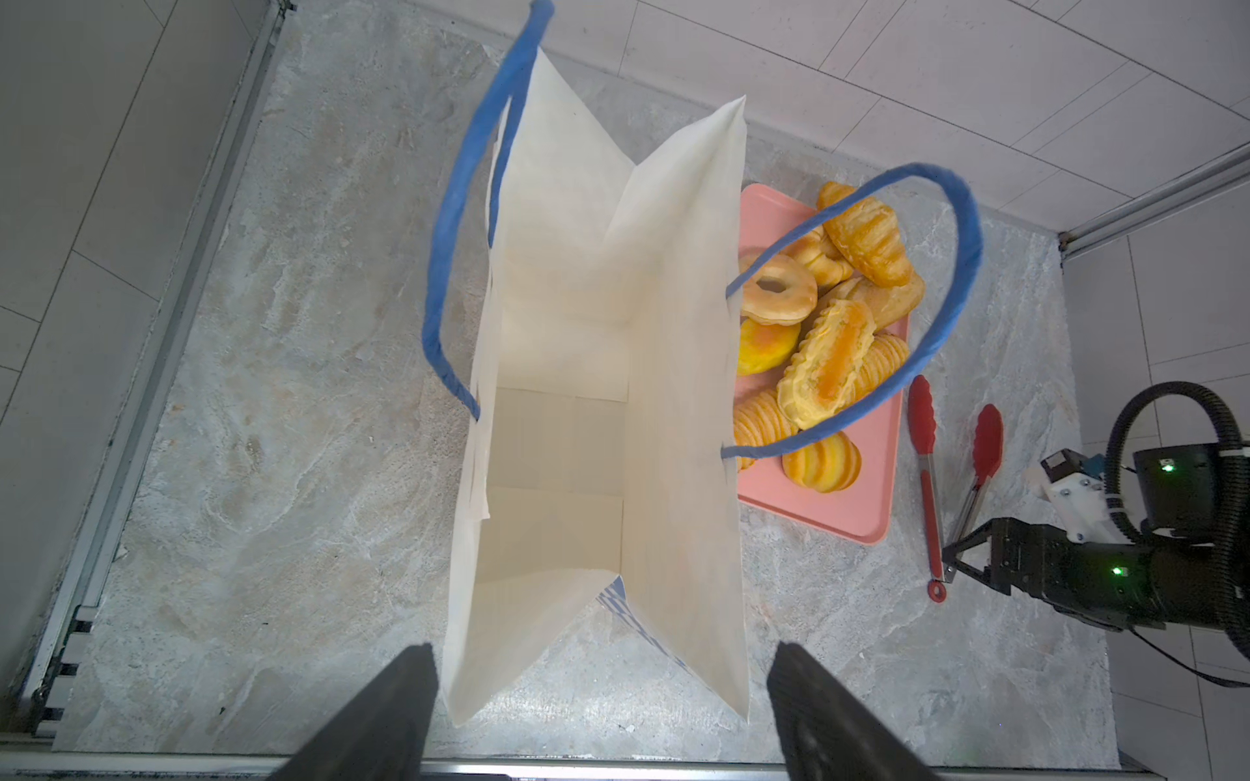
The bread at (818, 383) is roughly 0.07 m across.
